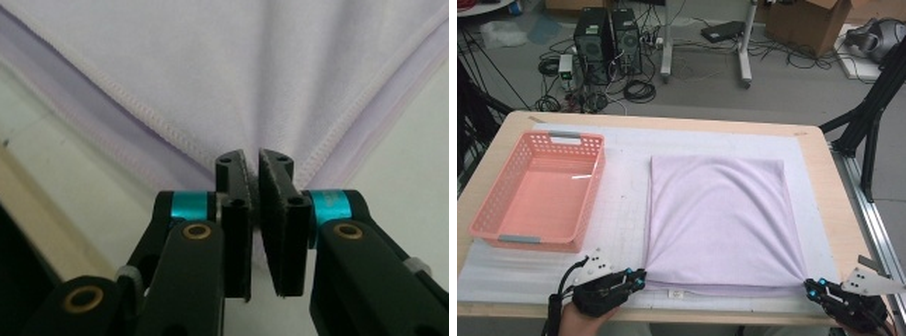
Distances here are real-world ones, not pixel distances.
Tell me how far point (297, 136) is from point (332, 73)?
4.8 centimetres

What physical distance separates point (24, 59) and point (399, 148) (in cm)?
19.8

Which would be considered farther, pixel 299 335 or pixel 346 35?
pixel 346 35

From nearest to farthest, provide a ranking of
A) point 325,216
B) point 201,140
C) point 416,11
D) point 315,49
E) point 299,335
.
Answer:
point 325,216, point 299,335, point 201,140, point 315,49, point 416,11

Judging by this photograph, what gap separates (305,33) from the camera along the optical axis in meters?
0.175

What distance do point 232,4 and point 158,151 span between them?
0.362 feet

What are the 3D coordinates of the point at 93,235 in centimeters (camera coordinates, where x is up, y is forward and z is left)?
(-2.6, 12.9, 5.2)

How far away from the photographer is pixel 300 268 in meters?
0.079

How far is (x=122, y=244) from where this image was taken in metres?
0.127

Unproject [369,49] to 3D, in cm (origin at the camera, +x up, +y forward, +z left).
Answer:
(6.1, 17.0, -7.4)

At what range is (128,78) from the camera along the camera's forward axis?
0.163 meters

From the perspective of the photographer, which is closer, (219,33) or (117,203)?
(117,203)

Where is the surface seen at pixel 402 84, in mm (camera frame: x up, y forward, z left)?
(43, 170, -91)

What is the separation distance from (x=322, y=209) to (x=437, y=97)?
13.1cm

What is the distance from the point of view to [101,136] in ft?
0.488

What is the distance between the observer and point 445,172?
14.6 cm

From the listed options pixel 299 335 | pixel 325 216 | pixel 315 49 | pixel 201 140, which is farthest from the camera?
pixel 315 49

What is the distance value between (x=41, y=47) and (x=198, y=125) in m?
0.110

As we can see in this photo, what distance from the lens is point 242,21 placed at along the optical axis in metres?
0.185

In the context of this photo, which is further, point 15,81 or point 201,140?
point 15,81

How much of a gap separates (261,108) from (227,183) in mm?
63

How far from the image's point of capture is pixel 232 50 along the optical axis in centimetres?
17.3

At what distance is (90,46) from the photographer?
0.176m
